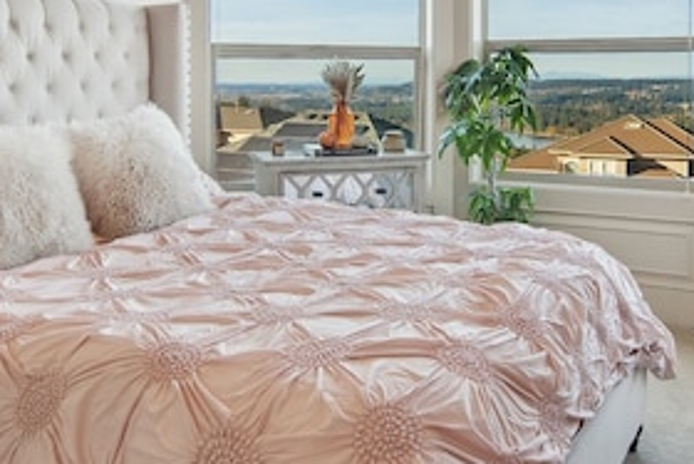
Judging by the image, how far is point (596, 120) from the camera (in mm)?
4531

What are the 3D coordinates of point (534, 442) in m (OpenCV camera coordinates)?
(0.35, 0.39, 1.49)

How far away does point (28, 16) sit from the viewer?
131 inches

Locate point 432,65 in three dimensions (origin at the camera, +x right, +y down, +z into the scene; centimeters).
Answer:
(51, -96, 460)

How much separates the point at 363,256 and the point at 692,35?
2.74 meters

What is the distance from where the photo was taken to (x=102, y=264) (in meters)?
2.38

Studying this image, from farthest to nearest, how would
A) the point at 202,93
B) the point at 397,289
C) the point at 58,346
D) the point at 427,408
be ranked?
1. the point at 202,93
2. the point at 397,289
3. the point at 58,346
4. the point at 427,408

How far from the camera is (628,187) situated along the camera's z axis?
4414 mm

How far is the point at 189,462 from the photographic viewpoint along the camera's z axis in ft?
4.41

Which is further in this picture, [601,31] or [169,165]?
[601,31]

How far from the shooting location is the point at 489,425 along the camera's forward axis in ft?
4.56

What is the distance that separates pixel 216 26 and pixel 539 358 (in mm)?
3287

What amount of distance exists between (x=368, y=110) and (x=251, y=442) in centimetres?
356

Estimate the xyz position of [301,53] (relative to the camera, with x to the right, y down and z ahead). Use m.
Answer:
(-0.24, -1.00, 4.54)

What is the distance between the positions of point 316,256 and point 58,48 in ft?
5.71

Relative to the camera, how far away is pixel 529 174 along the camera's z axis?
4.72 metres

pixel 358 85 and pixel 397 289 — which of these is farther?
pixel 358 85

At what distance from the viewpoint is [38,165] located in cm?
255

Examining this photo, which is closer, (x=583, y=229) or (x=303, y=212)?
(x=303, y=212)

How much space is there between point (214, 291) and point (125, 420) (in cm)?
58

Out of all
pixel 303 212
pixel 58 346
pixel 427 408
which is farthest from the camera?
pixel 303 212

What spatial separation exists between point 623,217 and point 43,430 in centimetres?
351

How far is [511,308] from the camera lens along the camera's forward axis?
1.80 m
